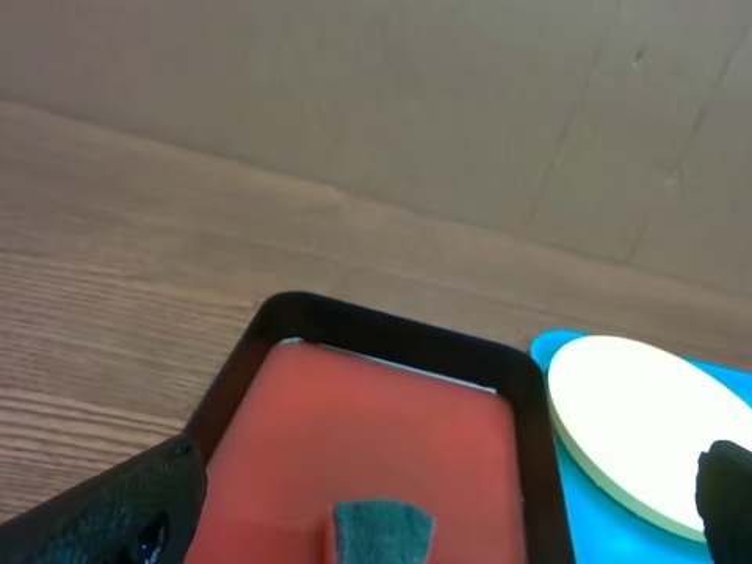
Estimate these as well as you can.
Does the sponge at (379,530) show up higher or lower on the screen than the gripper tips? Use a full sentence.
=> In the photo, the sponge at (379,530) appears lower than the gripper tips.
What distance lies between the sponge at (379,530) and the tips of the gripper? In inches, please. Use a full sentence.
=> The distance from the fingertips to the sponge at (379,530) is 6.0 in.
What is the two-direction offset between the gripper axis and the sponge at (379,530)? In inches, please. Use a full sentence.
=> The alignment correction needed for the sponge at (379,530) in the gripper's own frame is 1.3 in left and 4.9 in down.
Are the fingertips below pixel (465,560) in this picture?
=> No.
